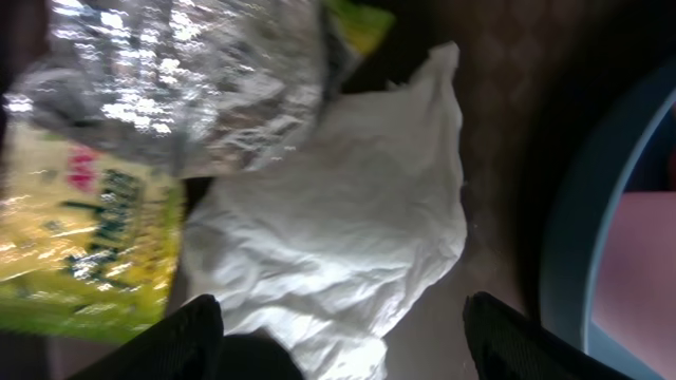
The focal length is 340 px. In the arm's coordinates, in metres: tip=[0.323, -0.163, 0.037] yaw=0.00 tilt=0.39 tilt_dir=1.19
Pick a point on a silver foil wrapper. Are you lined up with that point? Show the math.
Silver foil wrapper: at (174, 82)
Where the gripper would land: (324, 273)
Offset right in the picture ≈ -0.048 m
Offset up in the picture ≈ 0.065 m
Picture right, in the arm's axes = (cos(yaw), sin(yaw)) = (cos(0.00), sin(0.00)) = (1.000, 0.000)
Picture up, in the arm's axes = (-sin(yaw), cos(yaw)) = (0.000, 1.000)
Move = offset right × picture right + offset up × picture up = -0.048 × (1.000, 0.000) + 0.065 × (0.000, 1.000) = (-0.048, 0.065) m
Target = tip + move = (0.323, -0.163) + (-0.048, 0.065) = (0.275, -0.098) m
Length of the move = √((-0.048)² + 0.065²) = 0.081 m
Lined up (within 0.02 m)? 0.081 ≥ 0.02, so no
